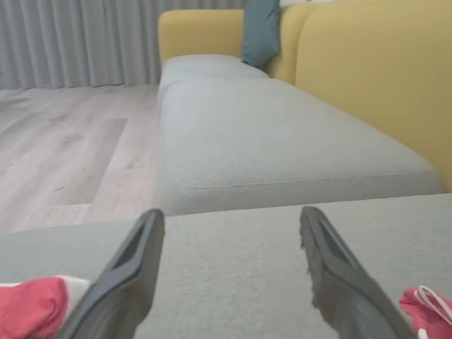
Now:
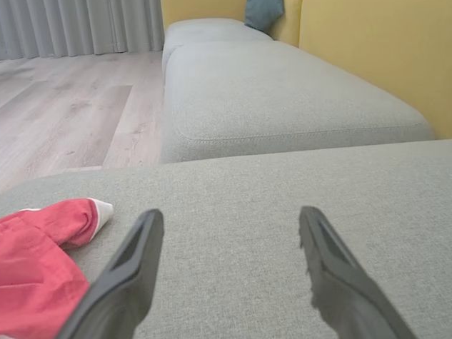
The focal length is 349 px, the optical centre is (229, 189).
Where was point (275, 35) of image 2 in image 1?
[271, 72]
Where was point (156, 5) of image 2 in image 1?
[154, 40]
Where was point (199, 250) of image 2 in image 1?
out of view
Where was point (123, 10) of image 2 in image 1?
[122, 44]
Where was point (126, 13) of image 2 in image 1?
[124, 47]
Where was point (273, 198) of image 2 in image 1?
[277, 272]
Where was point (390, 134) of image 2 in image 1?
[396, 183]
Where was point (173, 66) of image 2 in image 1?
[169, 103]
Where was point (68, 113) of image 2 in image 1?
[61, 146]
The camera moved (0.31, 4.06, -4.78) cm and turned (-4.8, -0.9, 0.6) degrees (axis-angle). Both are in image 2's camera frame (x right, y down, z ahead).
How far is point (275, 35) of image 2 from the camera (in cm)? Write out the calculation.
Match in image 1: (271, 72)
Lens distortion: small
Without the rotation = (271, 72) rotated by (4.8, 0.9, -0.6) degrees = (277, 38)
Shift in y = 38 - 35 = 3 px, too small to triangulate
Estimated depth ~ 185.7 cm
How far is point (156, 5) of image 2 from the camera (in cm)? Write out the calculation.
Match in image 1: (154, 40)
Lens distortion: small
Without the rotation = (154, 40) rotated by (4.8, 0.9, -0.6) degrees = (155, 5)
Shift in x = 155 - 156 = -1 px, too small to triangulate
Estimated depth ~ 338.9 cm
